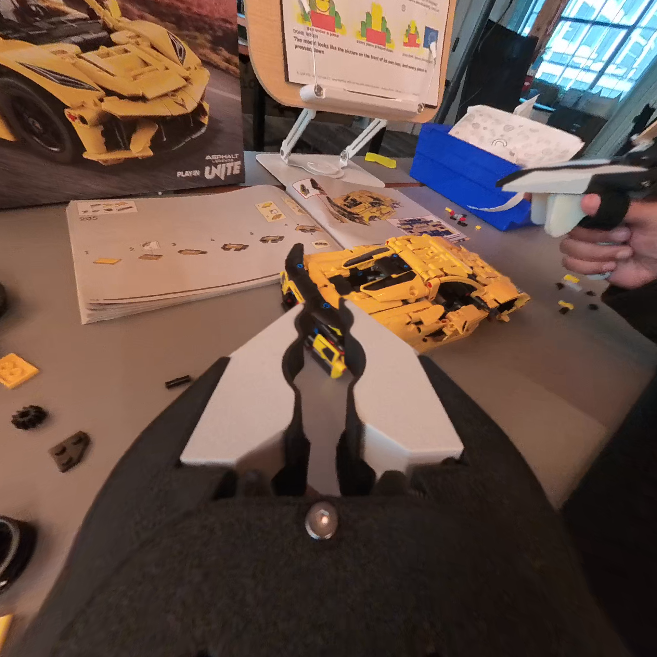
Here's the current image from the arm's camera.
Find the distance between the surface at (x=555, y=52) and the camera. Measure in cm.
466.8 centimetres
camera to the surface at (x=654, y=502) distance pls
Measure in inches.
7.2 inches
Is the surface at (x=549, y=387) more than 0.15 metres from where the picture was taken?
yes
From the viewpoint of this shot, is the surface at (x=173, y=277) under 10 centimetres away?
no
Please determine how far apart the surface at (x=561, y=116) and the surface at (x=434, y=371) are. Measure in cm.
731.5 centimetres
